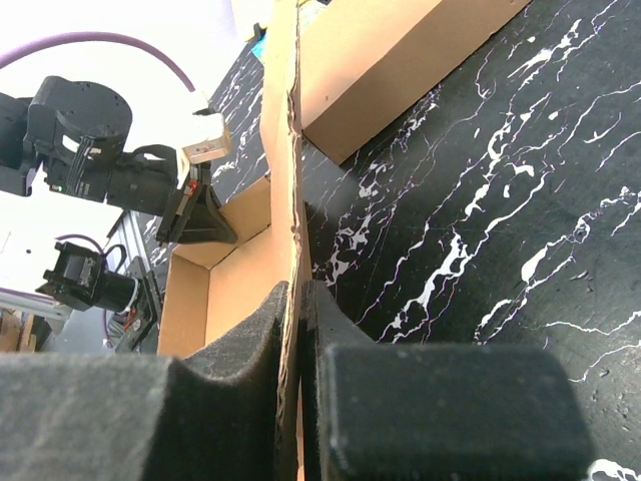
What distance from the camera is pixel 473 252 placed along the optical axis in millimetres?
299

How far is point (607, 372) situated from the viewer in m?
0.217

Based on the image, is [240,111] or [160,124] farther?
[160,124]

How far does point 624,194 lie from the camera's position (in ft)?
0.806

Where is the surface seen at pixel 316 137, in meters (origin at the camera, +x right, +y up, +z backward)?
(-0.005, 0.113, -0.418)

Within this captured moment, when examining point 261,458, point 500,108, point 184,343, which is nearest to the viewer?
point 261,458

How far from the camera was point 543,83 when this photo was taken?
0.315 meters

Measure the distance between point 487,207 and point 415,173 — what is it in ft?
0.277

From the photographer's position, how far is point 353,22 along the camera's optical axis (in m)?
0.432

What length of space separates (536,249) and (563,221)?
2.5cm

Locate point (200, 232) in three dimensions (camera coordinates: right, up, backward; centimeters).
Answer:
(-14.1, 1.3, -46.0)

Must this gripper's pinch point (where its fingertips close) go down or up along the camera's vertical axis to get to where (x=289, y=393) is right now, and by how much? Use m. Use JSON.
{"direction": "down", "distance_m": 0.019}

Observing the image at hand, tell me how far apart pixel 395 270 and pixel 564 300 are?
0.430ft

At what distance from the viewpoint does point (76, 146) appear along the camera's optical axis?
0.332m

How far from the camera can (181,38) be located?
78.4 centimetres

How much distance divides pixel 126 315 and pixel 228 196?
0.900ft

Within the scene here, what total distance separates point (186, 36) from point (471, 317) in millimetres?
786

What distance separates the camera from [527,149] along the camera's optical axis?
0.302m

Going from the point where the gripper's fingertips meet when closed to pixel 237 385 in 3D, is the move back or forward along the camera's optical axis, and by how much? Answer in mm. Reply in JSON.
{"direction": "back", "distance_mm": 98}

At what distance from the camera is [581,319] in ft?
0.771

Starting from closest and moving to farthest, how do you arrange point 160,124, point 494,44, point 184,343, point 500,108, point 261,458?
1. point 261,458
2. point 500,108
3. point 494,44
4. point 184,343
5. point 160,124

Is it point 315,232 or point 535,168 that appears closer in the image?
point 535,168

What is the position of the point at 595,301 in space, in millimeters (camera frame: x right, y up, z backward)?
(164, -34, -234)

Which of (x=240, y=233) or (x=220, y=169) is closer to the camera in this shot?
(x=240, y=233)

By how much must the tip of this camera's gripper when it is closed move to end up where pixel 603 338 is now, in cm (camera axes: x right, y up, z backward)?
(17.0, -3.7, -7.5)

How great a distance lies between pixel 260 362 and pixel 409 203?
12.02 inches

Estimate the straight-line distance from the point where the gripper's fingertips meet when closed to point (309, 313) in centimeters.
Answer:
4.2
